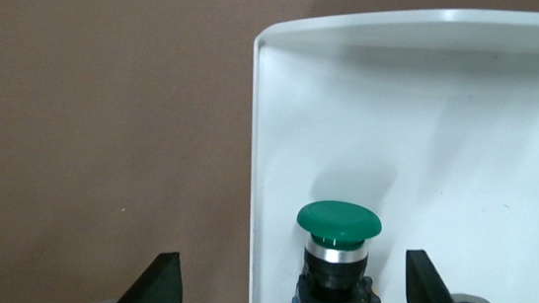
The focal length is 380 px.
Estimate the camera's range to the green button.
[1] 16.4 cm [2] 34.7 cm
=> [1] 16.4 cm
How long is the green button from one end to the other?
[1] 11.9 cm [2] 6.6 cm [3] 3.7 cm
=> [3] 3.7 cm
